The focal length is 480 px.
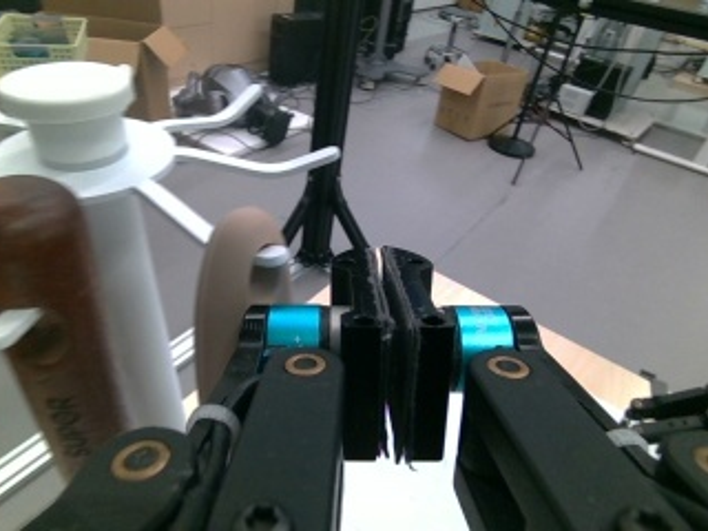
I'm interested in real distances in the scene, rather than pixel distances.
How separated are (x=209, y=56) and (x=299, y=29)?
2.188ft

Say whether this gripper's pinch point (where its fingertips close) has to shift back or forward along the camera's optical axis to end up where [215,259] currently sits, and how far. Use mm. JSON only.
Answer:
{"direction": "back", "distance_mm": 19}

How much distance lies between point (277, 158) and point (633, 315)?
1.671 meters

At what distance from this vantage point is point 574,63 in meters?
3.409

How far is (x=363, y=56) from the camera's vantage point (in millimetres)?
3743

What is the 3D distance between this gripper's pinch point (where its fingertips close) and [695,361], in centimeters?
196.1

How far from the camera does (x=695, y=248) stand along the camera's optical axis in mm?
2277

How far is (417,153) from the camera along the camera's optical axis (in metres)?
2.689

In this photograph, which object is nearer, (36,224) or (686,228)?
(36,224)

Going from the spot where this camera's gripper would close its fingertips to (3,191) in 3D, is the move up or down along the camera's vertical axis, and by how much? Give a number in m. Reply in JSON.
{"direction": "up", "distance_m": 0.020}

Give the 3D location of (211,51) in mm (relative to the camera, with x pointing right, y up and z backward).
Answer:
(-875, 1305, -2883)

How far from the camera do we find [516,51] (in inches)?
170.34

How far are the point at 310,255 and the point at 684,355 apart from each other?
4.366 ft

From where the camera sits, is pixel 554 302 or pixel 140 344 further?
pixel 554 302

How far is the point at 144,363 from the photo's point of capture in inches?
5.21

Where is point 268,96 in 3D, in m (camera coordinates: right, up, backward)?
(-0.455, 0.898, -2.526)

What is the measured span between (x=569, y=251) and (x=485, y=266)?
446mm

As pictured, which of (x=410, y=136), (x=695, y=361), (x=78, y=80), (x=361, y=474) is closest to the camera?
(x=78, y=80)

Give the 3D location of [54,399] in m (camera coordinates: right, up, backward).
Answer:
(-0.060, -0.027, -0.093)

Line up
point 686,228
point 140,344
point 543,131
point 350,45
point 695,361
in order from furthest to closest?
point 543,131 → point 686,228 → point 695,361 → point 350,45 → point 140,344

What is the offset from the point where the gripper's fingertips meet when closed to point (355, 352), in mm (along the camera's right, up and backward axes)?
(-4, -7, 36)

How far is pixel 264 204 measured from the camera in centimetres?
203.1

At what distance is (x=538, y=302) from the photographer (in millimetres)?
1802

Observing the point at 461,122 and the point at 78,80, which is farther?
the point at 461,122

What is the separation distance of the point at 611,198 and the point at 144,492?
2.911 m

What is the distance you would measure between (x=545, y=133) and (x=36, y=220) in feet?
11.518

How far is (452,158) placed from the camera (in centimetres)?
270.0
